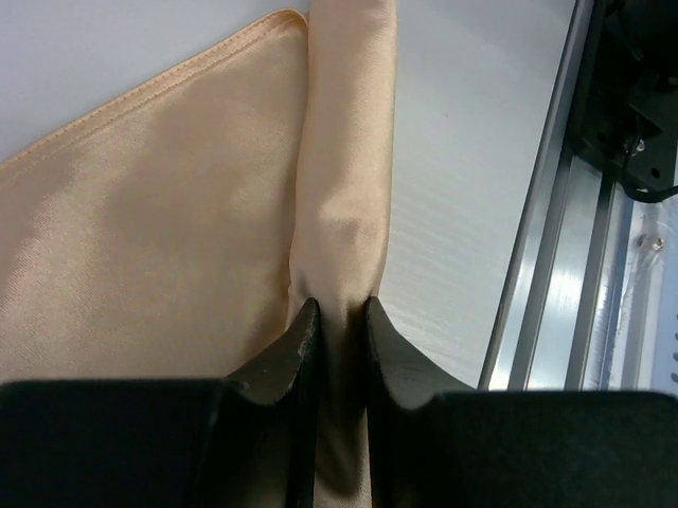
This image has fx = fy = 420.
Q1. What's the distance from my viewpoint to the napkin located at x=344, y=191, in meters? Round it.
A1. about 0.15 m

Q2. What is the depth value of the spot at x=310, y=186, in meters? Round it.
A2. about 0.16 m

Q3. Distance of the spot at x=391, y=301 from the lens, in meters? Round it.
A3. about 0.17 m

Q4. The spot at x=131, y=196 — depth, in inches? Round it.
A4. about 6 in

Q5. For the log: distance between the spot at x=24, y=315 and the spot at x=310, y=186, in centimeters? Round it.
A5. about 10 cm

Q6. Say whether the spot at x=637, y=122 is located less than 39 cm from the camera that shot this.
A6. yes

